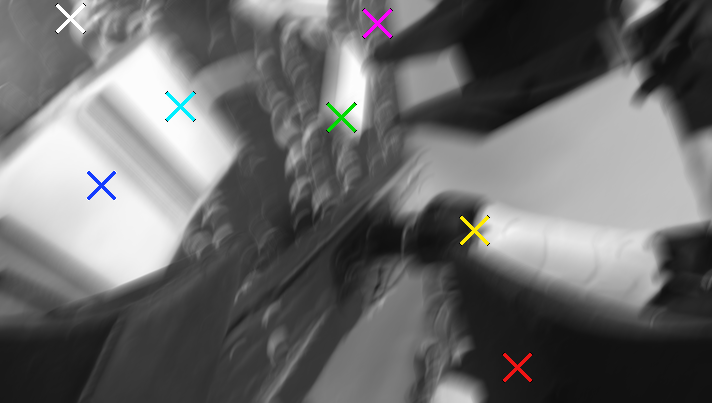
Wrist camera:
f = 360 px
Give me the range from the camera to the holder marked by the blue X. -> 7.5 in
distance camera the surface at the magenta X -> 22.3 in
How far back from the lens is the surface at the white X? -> 7.4 in
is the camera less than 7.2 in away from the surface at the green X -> no
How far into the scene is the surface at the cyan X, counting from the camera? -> 9.3 in
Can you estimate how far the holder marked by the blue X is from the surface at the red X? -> 8.1 in
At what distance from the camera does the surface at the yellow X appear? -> 17.2 in
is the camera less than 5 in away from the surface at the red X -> yes
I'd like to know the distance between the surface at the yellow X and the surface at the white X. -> 16.0 in
